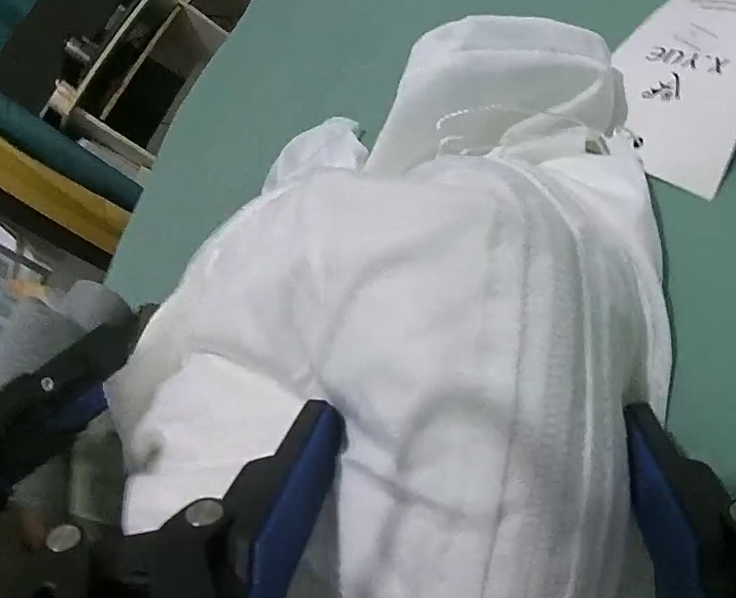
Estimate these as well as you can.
Query: Of the spot at (690, 230) and the spot at (223, 535), which lies nearer to the camera?
Result: The spot at (223, 535) is in front.
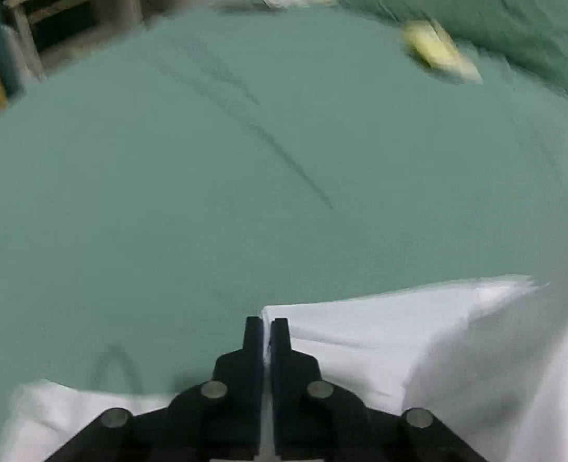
Query: Of the spot at (439, 238) and the spot at (333, 79), which lies nearer to the camera?
Result: The spot at (439, 238) is in front.
